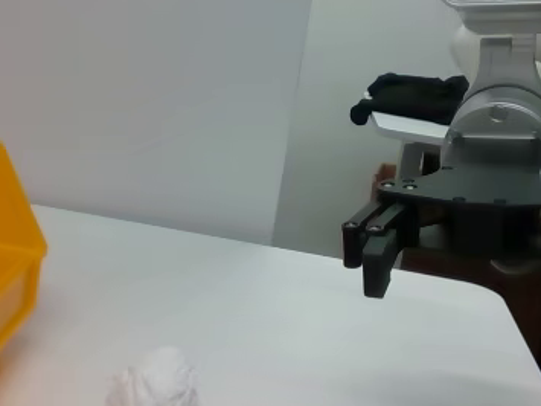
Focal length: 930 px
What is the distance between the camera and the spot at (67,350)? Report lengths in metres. It's 0.563 m away.
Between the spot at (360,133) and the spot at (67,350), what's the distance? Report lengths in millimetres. Around 2275 mm.
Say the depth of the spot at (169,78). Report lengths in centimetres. Estimated at 81.7 cm.
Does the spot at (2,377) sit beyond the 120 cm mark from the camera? Nope.
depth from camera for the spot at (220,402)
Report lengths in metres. It's 0.533 m away.
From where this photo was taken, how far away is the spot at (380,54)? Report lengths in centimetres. Around 271.8 cm.
